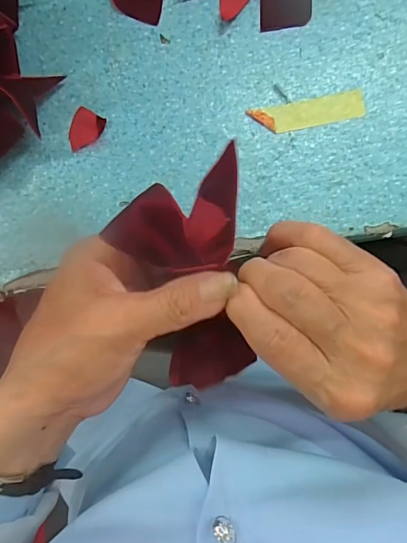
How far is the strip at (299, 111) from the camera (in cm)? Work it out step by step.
Endpoints: (251, 118), (363, 97)
True span ≈ 7.3 cm
Apparent span = √((363 − 251)² + (118 − 97)²) = 114 px
Focal length ≈ 420 px
Depth = focal length × true span / apparent span = 420 × 7.3 / 114 = 26.9 cm
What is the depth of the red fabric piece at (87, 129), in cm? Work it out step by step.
Endpoints: (95, 113), (73, 151)
True span ≈ 2.9 cm
Apparent span = √((95 − 73)² + (151 − 113)²) = 44 px
Depth = focal length × true span / apparent span = 420 × 2.9 / 44 = 27.7 cm
